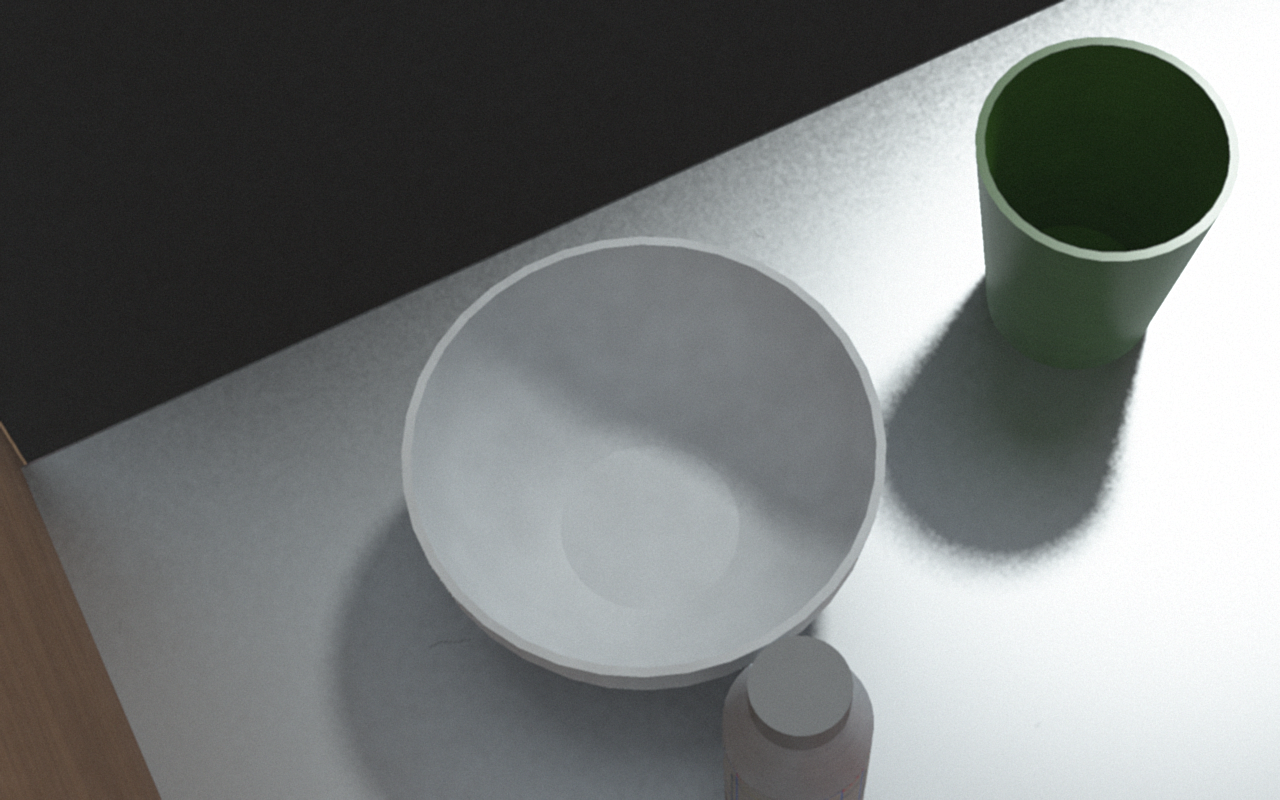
approx. length of the cup at <1098, 186>: 113 mm.
estimated width of the cup at <1098, 186>: 79 mm.
nearest to cam (the bottle at <797, 726>|the cup at <1098, 186>): The bottle.
the bowl at <644, 461> observed depth: 837 mm.
